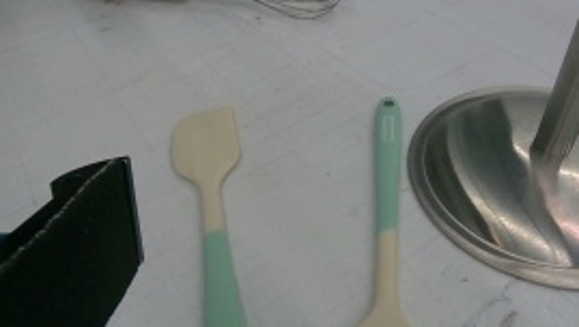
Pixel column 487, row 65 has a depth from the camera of 33 centimetres.
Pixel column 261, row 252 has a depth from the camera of 24 centimetres.
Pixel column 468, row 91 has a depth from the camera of 31 centimetres.
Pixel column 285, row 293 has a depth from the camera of 22 centimetres.
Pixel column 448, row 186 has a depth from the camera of 25 centimetres.
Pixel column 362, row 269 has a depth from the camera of 22 centimetres.
